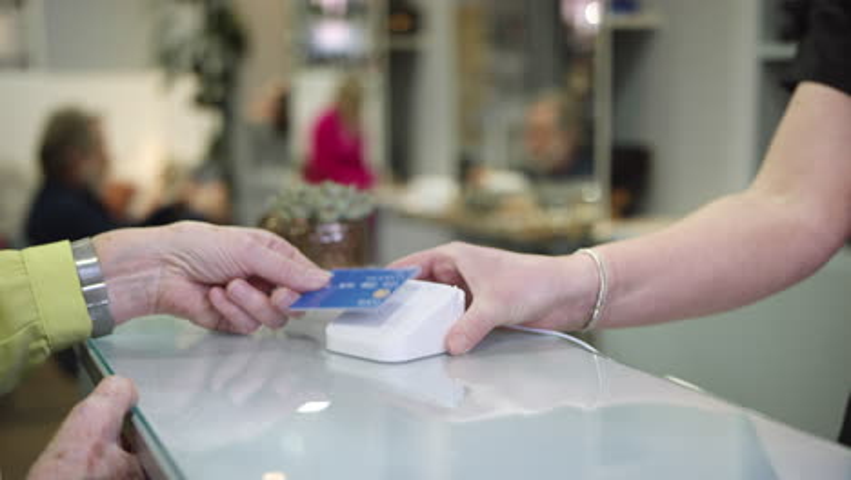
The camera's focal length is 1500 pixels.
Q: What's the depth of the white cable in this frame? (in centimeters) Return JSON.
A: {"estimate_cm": 93.3}
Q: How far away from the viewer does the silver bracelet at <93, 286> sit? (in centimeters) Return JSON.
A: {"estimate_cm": 94.6}
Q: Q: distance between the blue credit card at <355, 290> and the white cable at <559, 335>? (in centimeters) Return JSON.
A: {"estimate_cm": 13.0}
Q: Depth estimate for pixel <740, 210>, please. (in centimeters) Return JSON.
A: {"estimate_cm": 99.3}
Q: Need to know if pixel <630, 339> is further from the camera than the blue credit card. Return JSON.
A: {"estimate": true}
